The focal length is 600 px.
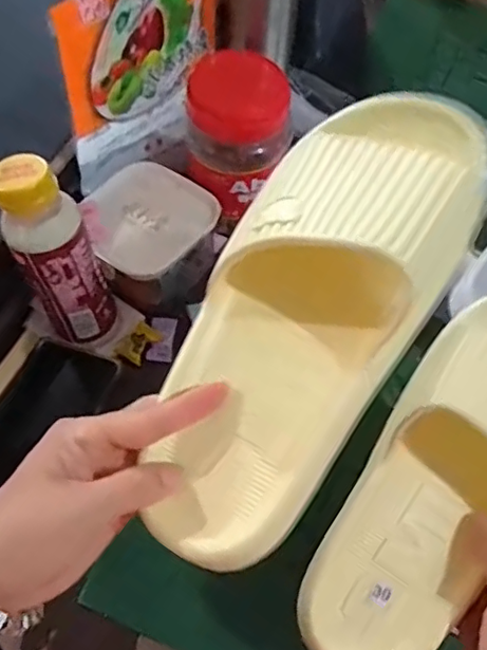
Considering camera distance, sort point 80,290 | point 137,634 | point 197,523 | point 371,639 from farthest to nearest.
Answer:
point 80,290
point 137,634
point 371,639
point 197,523

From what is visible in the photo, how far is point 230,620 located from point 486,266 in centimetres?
35.5

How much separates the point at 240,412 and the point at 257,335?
1.53 inches

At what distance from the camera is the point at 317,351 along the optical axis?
28.8cm

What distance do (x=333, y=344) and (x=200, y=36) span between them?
36.4cm

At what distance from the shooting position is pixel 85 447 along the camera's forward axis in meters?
0.271

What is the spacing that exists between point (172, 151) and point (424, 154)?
0.349 meters

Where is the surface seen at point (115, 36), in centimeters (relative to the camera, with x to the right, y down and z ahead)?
(-9.3, -20.8, 45.1)

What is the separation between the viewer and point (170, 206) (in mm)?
525

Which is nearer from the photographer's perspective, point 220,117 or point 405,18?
point 220,117

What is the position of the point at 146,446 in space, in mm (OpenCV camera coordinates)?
(-47, 59, 284)

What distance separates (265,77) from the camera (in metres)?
0.495

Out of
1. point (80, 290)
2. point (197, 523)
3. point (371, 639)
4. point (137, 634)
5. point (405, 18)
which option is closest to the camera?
point (197, 523)

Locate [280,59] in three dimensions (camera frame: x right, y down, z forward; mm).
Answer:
(33, -241, 571)

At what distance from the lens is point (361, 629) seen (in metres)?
0.326

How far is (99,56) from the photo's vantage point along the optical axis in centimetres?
44.8

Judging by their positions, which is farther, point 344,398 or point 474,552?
point 474,552

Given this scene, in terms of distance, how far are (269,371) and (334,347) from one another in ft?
0.109

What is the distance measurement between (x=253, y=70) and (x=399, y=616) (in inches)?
16.01

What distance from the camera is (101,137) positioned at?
0.507 metres

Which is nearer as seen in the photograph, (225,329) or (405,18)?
(225,329)

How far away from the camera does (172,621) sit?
400 millimetres

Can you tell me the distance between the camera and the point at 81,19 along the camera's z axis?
417mm
